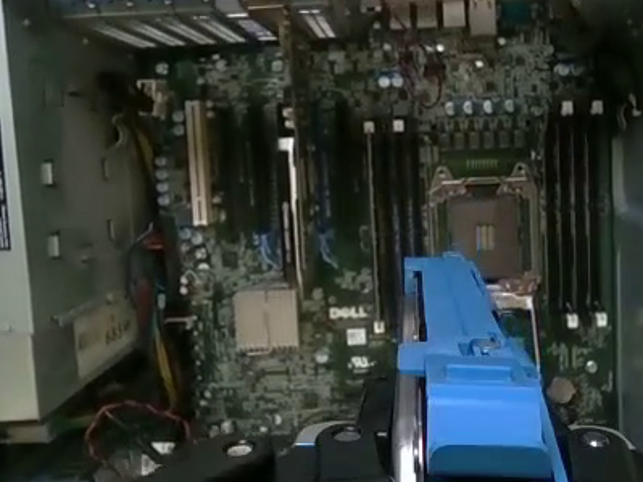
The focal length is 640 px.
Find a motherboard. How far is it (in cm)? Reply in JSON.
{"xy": [416, 112], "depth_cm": 44.7}
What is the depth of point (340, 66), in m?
0.447
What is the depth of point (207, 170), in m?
0.446
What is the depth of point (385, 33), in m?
0.441
